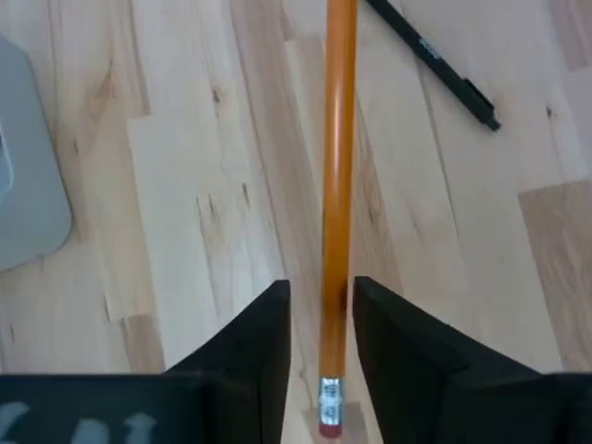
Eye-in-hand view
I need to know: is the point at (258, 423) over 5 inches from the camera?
No.

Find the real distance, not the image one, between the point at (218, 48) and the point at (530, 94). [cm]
About 22.4 centimeters.

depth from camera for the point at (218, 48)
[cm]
About 30.1 centimeters.

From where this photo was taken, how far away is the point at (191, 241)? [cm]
About 28.9 centimeters.

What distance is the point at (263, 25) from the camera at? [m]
About 0.299 meters.

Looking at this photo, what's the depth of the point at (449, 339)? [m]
About 0.070 meters.

